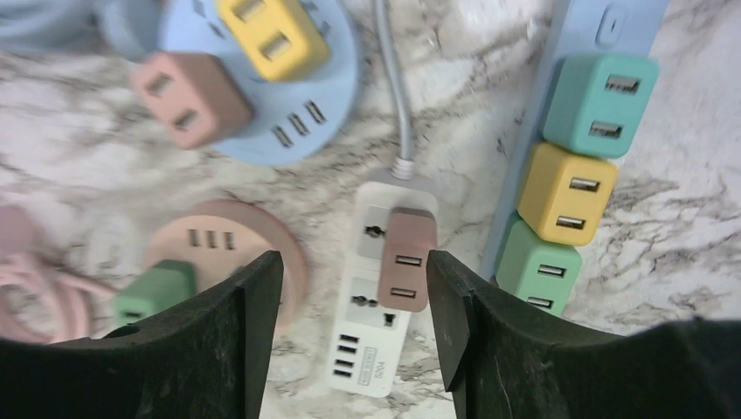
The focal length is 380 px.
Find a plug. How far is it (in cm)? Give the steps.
Position in the image: (605, 83)
Edges: (582, 154), (615, 55)
Apparent size = sqrt((615 - 582)^2 + (154 - 55)^2) = 104 px
Physical size ≈ 3.9 cm
Distance = focal length * physical size / apparent size = 380 * 3.9 / 104 = 14.2 cm
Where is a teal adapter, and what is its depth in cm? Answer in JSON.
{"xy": [162, 287], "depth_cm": 22.1}
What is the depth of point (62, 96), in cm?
25.0
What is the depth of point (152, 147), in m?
0.26
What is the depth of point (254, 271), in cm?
11.6
